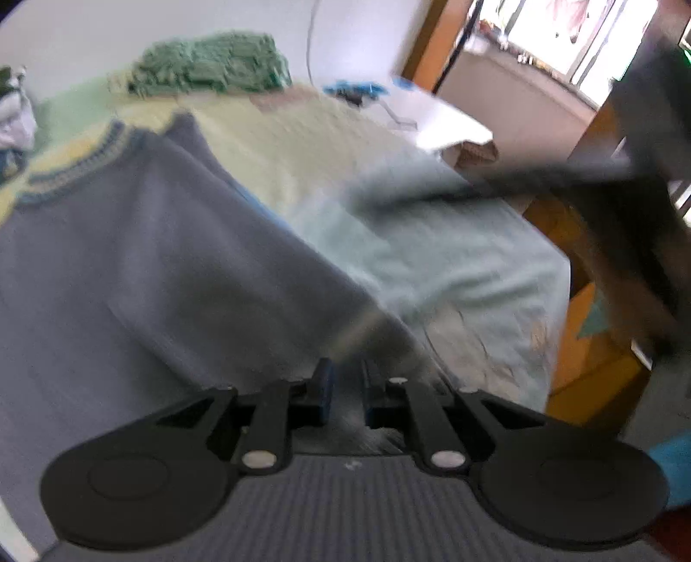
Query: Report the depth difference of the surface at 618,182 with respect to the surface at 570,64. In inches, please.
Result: -56in
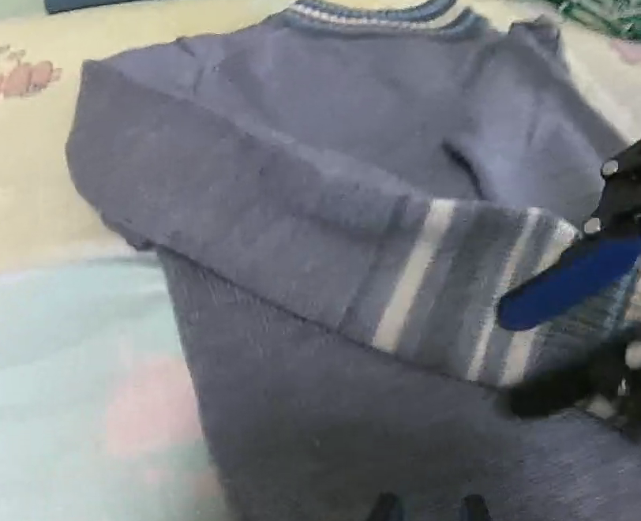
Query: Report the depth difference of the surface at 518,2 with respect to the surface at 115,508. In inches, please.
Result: 15in
